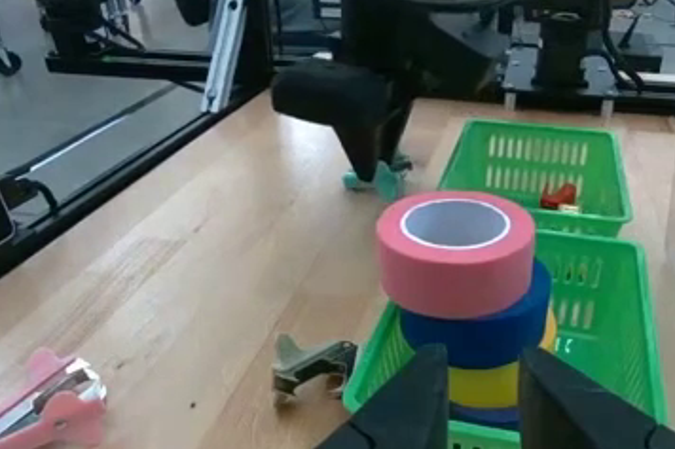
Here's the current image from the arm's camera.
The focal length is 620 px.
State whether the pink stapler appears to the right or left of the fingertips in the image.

left

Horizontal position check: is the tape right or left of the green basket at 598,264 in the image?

left

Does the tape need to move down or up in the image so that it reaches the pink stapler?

down

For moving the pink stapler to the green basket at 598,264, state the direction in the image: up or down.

up

